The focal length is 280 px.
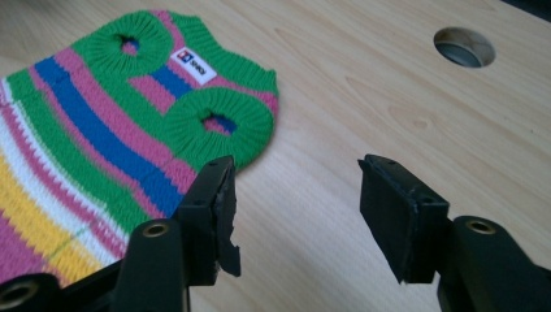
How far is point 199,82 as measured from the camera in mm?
199

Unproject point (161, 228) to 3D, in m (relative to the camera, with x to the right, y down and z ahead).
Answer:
(-0.027, 0.017, 0.068)

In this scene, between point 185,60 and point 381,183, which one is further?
point 185,60

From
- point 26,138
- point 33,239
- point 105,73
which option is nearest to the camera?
point 33,239

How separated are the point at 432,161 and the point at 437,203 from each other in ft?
0.427

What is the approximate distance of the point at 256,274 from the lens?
0.148 metres

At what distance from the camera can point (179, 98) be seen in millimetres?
192

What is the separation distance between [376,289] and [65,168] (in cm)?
18.7

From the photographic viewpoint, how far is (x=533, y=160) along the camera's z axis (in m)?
0.185

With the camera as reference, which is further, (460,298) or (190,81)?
(190,81)

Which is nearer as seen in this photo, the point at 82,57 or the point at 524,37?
the point at 82,57

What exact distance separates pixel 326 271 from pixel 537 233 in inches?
4.96

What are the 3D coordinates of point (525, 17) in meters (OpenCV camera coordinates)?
(0.224, -0.124, 0.252)

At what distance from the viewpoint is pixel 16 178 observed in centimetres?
16.0

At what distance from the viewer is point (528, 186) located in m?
0.176

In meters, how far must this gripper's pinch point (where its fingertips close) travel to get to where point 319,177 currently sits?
0.066

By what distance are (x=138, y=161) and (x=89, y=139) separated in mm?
37

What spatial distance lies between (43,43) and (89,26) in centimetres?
3.6

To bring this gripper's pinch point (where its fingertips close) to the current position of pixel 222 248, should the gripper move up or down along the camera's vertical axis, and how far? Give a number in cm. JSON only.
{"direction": "down", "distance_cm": 1.9}

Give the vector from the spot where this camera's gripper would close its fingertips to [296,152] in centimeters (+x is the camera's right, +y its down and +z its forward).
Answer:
(0.5, -0.8, 7.0)

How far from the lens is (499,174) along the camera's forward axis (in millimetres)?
180

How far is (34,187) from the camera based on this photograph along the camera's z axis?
0.158 m

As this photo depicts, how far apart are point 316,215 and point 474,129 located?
0.429 ft

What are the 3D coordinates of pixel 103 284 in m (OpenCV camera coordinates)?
(-0.038, 0.029, 0.063)

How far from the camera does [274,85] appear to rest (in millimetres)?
202

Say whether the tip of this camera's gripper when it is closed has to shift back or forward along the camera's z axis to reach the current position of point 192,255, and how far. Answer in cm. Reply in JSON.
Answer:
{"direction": "back", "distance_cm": 4.1}

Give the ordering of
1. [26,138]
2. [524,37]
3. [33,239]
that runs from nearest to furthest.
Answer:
[33,239] → [26,138] → [524,37]
